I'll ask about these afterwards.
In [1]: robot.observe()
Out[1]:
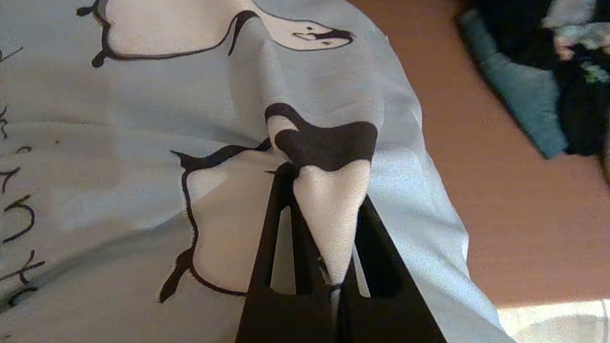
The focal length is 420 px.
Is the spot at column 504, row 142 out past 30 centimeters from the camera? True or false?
True.
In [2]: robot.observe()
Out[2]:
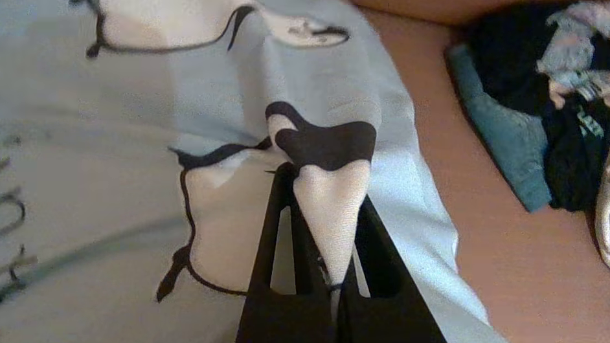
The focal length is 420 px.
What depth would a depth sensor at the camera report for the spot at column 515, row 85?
In this image, the depth of the spot at column 515, row 85 is roughly 59.6 centimeters.
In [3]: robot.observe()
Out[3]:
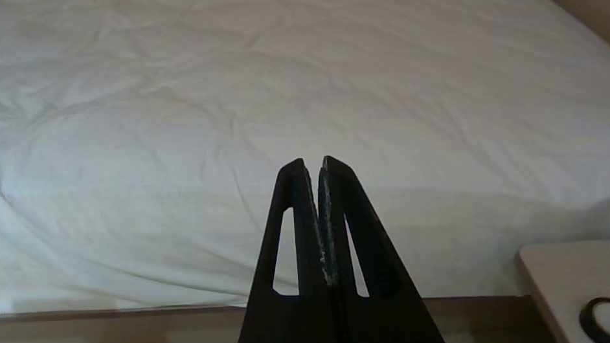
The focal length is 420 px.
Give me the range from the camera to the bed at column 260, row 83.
The distance from the camera to the bed at column 260, row 83 is 64.1 centimeters.
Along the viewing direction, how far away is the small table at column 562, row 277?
In this image, the depth of the small table at column 562, row 277 is roughly 50.5 centimeters.
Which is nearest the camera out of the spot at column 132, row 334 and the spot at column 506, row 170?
In the depth comparison of the spot at column 132, row 334 and the spot at column 506, row 170, the closer one is the spot at column 506, row 170.
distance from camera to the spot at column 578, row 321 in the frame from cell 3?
The scene depth at the spot at column 578, row 321 in the frame from cell 3 is 46.6 centimeters.
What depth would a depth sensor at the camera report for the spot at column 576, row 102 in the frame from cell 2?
The spot at column 576, row 102 in the frame from cell 2 is at a depth of 59.4 centimeters.
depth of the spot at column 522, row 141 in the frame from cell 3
The spot at column 522, row 141 in the frame from cell 3 appears at a camera distance of 57.0 centimeters.
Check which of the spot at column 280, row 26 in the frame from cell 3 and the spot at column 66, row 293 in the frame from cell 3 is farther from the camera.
Measured from the camera, the farther of the spot at column 280, row 26 in the frame from cell 3 and the spot at column 66, row 293 in the frame from cell 3 is the spot at column 280, row 26 in the frame from cell 3.
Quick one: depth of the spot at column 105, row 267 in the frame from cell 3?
The spot at column 105, row 267 in the frame from cell 3 sits 54.6 centimeters from the camera.
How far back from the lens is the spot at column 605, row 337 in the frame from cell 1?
Along the camera's viewing axis, the spot at column 605, row 337 in the frame from cell 1 is 116.6 centimeters out.
